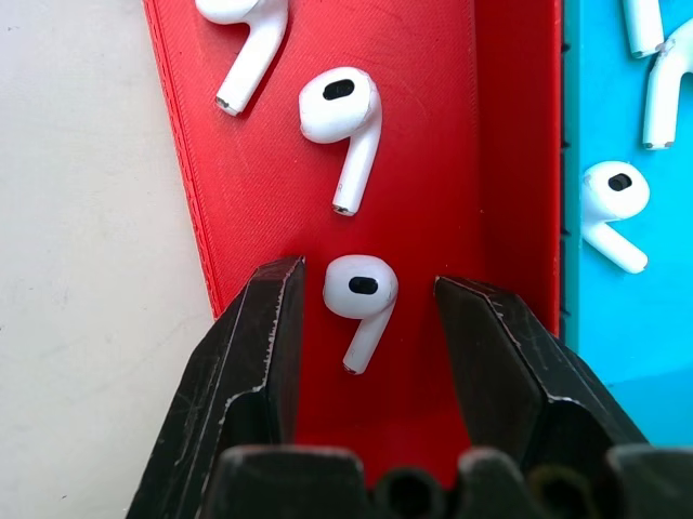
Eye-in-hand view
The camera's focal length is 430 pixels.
Query: What depth does the camera see the surface at (157, 400) at, in cm? Format: JSON
Result: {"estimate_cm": 11.2}
Query: How far is the surface at (203, 38) from me, looking through this camera, in cm? Format: JSON
Result: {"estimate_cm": 9.1}
Query: Checking: how far is the surface at (138, 201) from my camera right now, in cm? Format: JSON
Result: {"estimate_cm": 10.0}
Query: Let me know the depth of the surface at (325, 252). I need it in cm. Format: JSON
Result: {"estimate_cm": 10.4}
Query: How far does the surface at (325, 252) sit from the surface at (474, 160), in cm? Format: JSON
Result: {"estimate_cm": 4.3}
Query: What's the camera depth reading for the surface at (466, 79), in cm? Format: JSON
Result: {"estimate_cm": 9.9}
